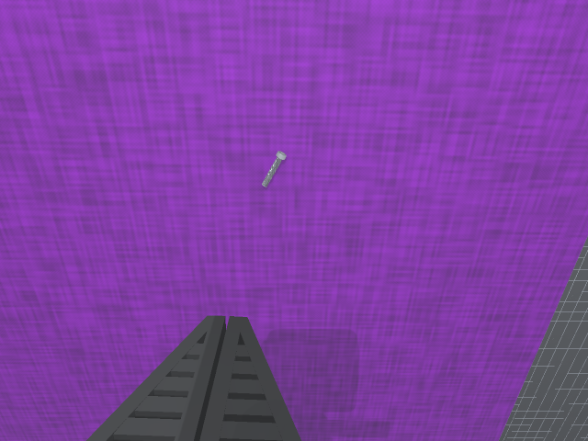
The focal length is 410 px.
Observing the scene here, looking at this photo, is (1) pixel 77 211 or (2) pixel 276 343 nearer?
(1) pixel 77 211

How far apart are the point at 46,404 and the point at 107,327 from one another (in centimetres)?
9.1

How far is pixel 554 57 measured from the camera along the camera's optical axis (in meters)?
0.179

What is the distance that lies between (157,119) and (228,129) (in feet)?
0.106

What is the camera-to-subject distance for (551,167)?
20.4 centimetres

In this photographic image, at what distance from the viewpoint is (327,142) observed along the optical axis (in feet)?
0.643

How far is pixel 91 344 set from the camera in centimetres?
25.8

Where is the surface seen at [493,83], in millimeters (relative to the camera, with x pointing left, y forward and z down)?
(-89, 184, -61)

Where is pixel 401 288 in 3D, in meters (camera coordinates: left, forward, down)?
(-0.063, 0.240, 0.040)

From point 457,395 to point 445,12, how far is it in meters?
0.245

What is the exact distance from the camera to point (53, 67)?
0.580 ft

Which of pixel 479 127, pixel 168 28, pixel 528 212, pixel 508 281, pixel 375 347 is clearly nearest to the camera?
pixel 168 28

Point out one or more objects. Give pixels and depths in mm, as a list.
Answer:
- bolt (274, 167): 198 mm

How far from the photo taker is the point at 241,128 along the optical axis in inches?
7.54

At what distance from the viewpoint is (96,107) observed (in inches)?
7.31

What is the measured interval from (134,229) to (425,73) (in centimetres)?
16.1

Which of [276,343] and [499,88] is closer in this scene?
[499,88]

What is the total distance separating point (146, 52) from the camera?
0.175m
